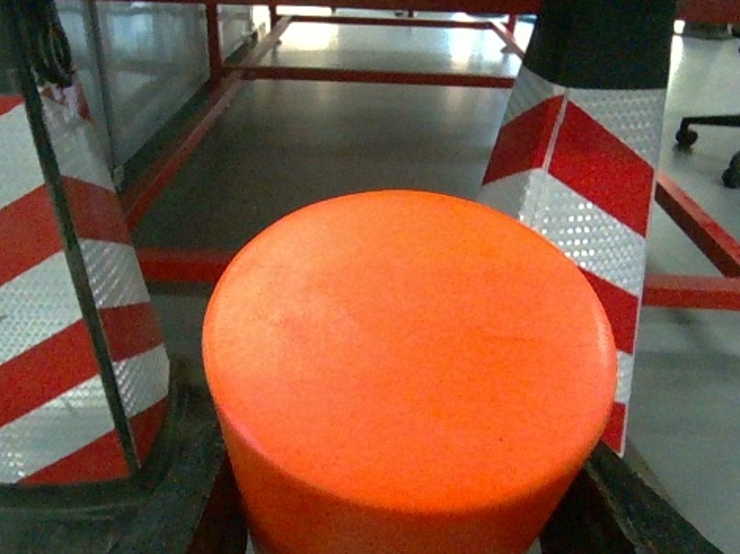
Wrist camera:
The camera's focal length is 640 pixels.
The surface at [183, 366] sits 0.908 m from the camera.
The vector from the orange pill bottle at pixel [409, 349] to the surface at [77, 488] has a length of 0.716 m.
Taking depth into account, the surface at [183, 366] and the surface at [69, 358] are 0.308 m apart.
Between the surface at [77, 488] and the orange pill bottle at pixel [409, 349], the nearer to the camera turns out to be the orange pill bottle at pixel [409, 349].
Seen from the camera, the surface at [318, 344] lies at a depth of 0.065 m.
